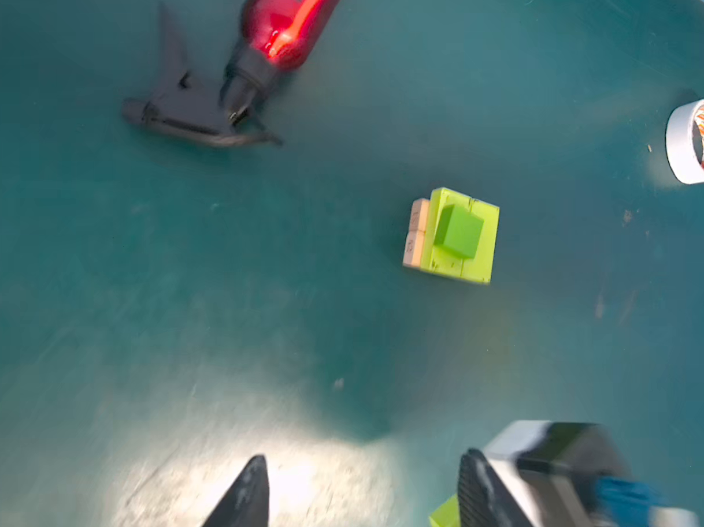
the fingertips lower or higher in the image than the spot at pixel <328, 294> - Lower.
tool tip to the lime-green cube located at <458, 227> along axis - 0.202 meters.
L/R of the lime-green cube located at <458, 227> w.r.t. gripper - Right.
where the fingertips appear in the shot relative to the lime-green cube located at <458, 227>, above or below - Below.
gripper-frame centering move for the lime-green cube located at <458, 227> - Right 0.074 meters; down 0.033 meters.
